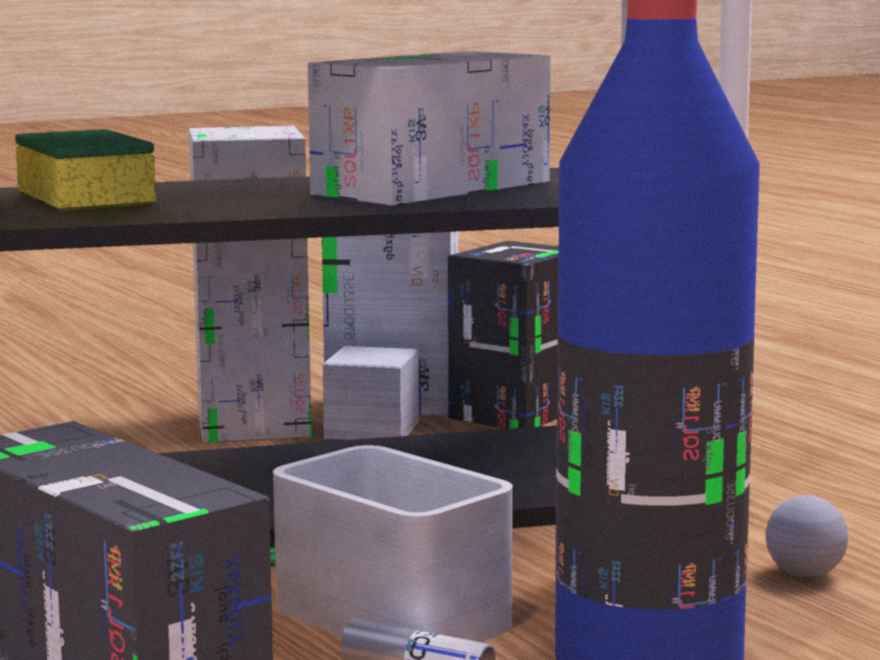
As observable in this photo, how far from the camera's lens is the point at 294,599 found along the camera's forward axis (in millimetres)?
898

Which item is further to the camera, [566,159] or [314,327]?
[314,327]

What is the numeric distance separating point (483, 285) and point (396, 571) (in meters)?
0.420

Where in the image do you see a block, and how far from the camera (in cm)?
(370,393), 120.4 cm

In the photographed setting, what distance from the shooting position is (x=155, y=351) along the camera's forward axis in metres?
1.483

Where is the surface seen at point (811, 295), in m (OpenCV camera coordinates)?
(0.347, -0.033, 1.696)

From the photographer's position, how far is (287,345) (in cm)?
120.8

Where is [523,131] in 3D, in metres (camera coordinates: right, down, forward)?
(0.050, -0.118, 1.078)

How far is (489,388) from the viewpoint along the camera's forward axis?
4.083ft

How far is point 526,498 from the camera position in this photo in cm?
105.2

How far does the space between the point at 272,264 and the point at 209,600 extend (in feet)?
1.529

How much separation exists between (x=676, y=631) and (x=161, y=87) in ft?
9.138

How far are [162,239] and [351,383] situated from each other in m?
0.279

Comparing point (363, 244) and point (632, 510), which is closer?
point (632, 510)

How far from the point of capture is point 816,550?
0.931 m

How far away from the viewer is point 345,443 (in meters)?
1.168

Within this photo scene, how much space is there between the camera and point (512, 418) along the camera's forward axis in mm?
1238

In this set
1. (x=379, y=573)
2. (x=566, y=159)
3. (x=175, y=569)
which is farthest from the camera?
(x=379, y=573)
